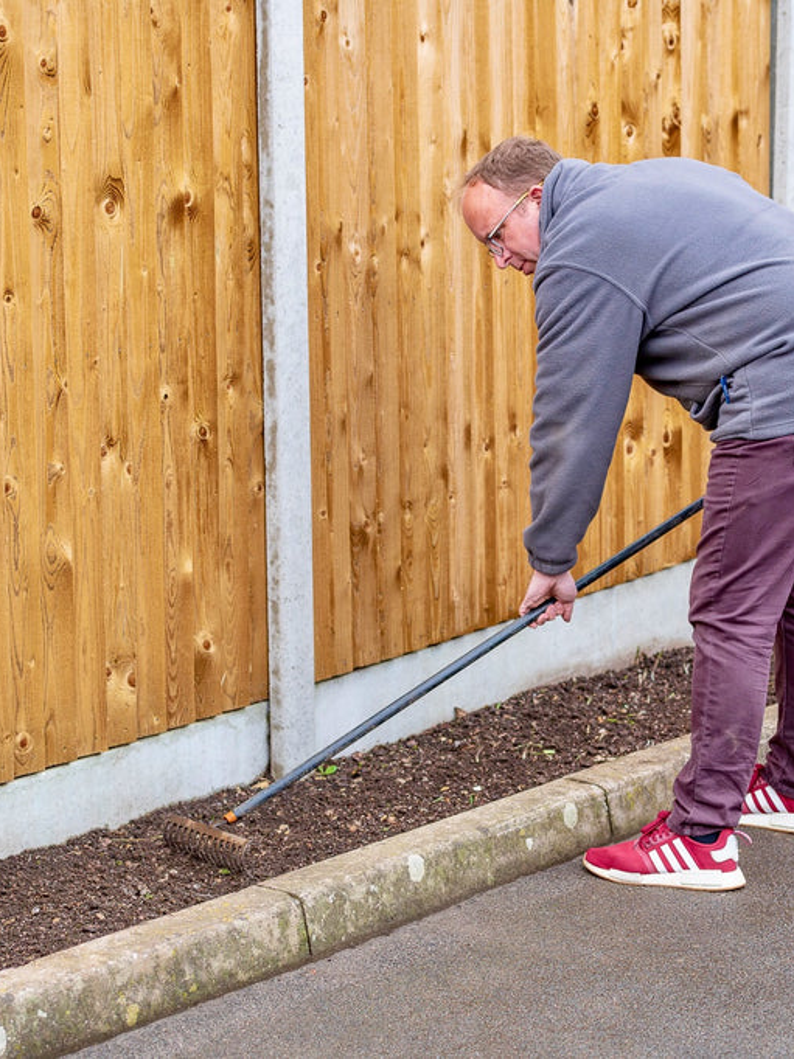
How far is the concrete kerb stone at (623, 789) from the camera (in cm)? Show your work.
Edge pixels: (573, 780), (688, 737)
Physical size ≈ 30.0 cm
Size in the image = sqrt((688 - 573)^2 + (780 - 737)^2) = 123 px
Focal length ≈ 1930 px
Distance = focal length * physical size / size in the image = 1930 * 30.0 / 123 = 470.7 cm
